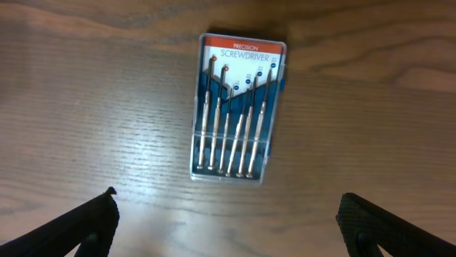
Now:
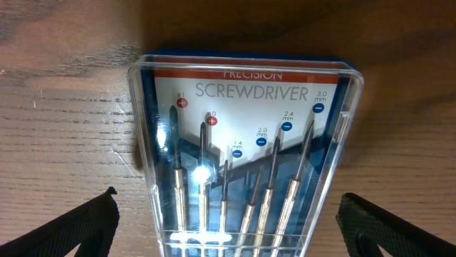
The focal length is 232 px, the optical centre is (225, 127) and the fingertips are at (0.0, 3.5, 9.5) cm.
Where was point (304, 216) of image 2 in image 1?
[269, 124]
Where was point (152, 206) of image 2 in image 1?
[193, 112]
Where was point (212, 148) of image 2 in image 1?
[225, 84]
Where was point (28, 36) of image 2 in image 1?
[154, 26]
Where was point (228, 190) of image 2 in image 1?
[231, 107]
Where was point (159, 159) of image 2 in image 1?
[200, 85]
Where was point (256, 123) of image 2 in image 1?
[246, 71]
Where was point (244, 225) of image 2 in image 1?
[239, 125]
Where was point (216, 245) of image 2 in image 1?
[222, 137]
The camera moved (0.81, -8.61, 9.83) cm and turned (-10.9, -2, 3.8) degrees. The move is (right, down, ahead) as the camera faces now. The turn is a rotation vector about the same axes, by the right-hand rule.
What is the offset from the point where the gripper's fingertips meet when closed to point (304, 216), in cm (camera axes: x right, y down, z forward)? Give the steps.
Match in image 1: (269, 124)
Lens distortion: small
With the camera's turn undone = (269, 124) rotated by (10.9, 2, -3.8) degrees = (277, 76)
Parallax in y = 76 − 216 = -140 px
Pixels from centre = 76 − 127 = -51 px
Depth = (focal length × move down − pixels from centre × move ahead) / parallax = (232 × (-8.61) − (-51) × 9.83) / (-140) = (-1997.52 − (-501.33)) / (-140) = -1496.19 / (-140) = 10.7 cm
Right of the camera = (x − centre x) × depth / focal length = (304 − 225) × 10.7 / 232 = 3.6 cm
Down from the camera = (y − centre y) × depth / focal length = (216 − 127) × 10.7 / 232 = 4.1 cm
From the fingertips = (right, down, depth) − fingertips = (3.6, 4.1, 10.7) − (0.0, 3.5, 9.5) = (3.6, 0.6, 1.2) cm
Between the fingers? maybe
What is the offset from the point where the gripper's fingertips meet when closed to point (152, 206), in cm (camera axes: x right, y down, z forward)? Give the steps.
Match in image 1: (193, 112)
Lens distortion: small
With the camera's turn undone = (193, 112) rotated by (10.9, 2, -3.8) degrees = (198, 69)
Parallax in y = 69 − 206 = -137 px
Pixels from centre = 69 − 127 = -58 px
Depth = (focal length × move down − pixels from centre × move ahead) / parallax = (232 × (-8.61) − (-58) × 9.83) / (-137) = (-1997.52 − (-570.14)) / (-137) = -1427.38 / (-137) = 10.4 cm
Right of the camera = (x − centre x) × depth / focal length = (152 − 225) × 10.4 / 232 = -3.3 cm
Down from the camera = (y − centre y) × depth / focal length = (206 − 127) × 10.4 / 232 = 3.5 cm
From the fingertips = (right, down, depth) − fingertips = (-3.3, 3.5, 10.4) − (0.0, 3.5, 9.5) = (-3.3, 0.0, 0.9) cm
Between the fingers? maybe
